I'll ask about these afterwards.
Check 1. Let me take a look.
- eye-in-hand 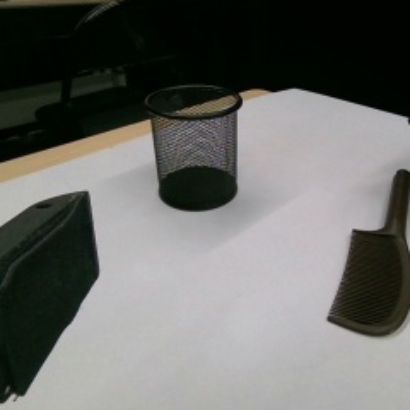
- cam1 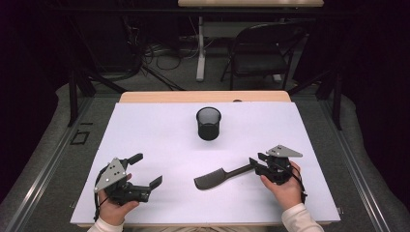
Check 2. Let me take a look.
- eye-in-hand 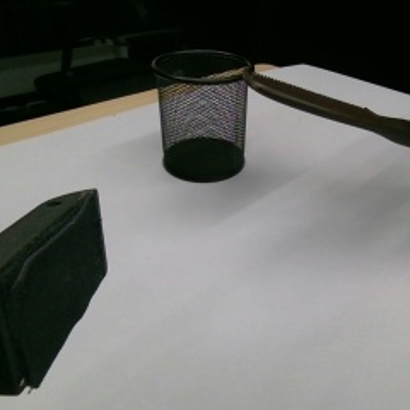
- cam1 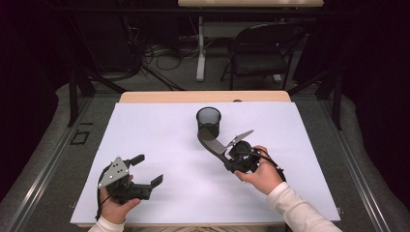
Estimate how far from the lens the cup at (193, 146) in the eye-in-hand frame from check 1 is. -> ~13 in
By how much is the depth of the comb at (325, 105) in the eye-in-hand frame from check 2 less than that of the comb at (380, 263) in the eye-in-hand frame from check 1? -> 2 in
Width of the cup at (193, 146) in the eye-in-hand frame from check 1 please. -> ~3 in
